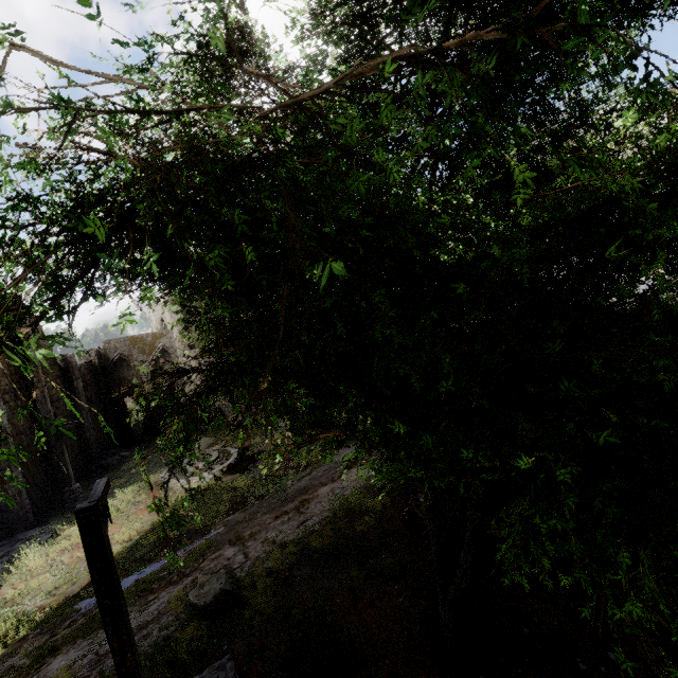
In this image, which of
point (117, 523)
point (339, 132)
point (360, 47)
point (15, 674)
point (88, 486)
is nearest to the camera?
point (339, 132)

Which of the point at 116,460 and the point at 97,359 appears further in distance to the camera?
the point at 97,359

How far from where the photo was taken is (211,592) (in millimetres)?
10039

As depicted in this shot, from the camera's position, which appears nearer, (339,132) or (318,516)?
(339,132)

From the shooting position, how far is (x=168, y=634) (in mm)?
9188

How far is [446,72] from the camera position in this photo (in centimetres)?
114

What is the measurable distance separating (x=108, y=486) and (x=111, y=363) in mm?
29377

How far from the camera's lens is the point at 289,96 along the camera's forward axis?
1588 mm

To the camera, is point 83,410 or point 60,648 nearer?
point 60,648

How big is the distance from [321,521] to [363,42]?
13.5 m

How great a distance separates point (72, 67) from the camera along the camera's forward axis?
1.11 metres

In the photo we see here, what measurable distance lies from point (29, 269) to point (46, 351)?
541mm

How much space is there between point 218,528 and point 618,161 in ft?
51.5

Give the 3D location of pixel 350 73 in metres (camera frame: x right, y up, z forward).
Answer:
(0.04, 1.04, 1.33)

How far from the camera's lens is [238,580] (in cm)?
1029

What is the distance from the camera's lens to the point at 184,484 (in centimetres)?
1744

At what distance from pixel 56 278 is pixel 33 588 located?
1682 cm

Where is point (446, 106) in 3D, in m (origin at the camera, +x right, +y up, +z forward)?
(0.40, 0.86, 1.26)

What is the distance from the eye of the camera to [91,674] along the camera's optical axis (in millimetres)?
8438

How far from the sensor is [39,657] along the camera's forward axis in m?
9.26

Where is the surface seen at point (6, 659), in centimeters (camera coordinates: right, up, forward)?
(-919, -887, 938)

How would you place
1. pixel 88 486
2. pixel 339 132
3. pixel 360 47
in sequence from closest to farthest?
pixel 339 132
pixel 360 47
pixel 88 486

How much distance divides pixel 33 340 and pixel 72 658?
12.6 m
